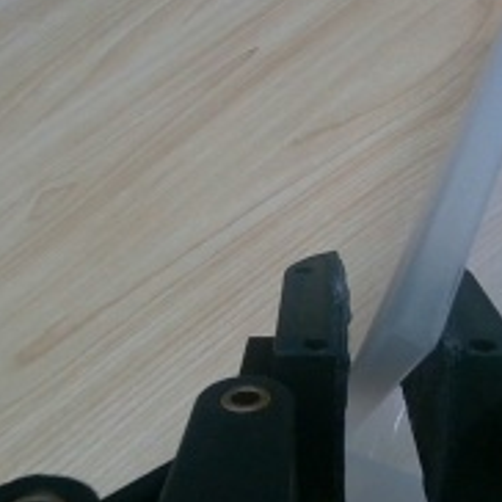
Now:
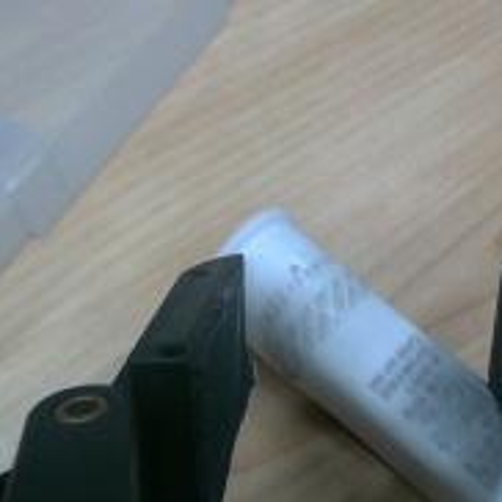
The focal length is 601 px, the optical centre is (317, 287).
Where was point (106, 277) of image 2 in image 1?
out of view
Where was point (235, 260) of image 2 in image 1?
on the gripper
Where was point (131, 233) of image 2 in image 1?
out of view
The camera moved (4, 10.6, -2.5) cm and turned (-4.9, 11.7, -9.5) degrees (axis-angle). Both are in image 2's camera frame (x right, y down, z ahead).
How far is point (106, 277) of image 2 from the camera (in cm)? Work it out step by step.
In image 1: out of view, so can't triangulate
Depth ≈ 13.7 cm
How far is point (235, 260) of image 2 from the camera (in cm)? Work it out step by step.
In image 1: it moves with the camera, so can't triangulate
Depth ≈ 9.9 cm
